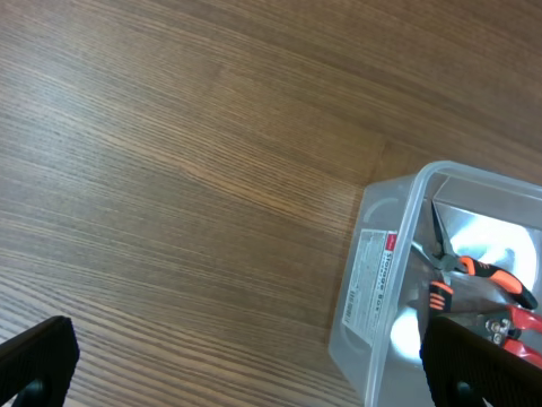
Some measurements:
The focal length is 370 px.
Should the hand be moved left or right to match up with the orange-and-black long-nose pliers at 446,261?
right

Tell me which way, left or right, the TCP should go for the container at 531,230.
right

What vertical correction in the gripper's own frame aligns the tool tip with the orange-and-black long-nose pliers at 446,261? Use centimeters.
12.1 cm down

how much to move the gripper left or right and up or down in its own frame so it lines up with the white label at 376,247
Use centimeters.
9.3 cm to the right, 7.7 cm down

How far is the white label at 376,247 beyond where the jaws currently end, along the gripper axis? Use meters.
0.162 m

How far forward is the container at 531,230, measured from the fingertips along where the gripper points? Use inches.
9.7 in

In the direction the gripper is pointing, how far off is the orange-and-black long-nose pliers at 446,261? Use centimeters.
20.7 cm

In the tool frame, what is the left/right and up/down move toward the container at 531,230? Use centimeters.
28.1 cm to the right, 11.1 cm down

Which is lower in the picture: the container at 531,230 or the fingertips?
the fingertips

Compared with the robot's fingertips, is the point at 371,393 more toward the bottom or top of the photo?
bottom

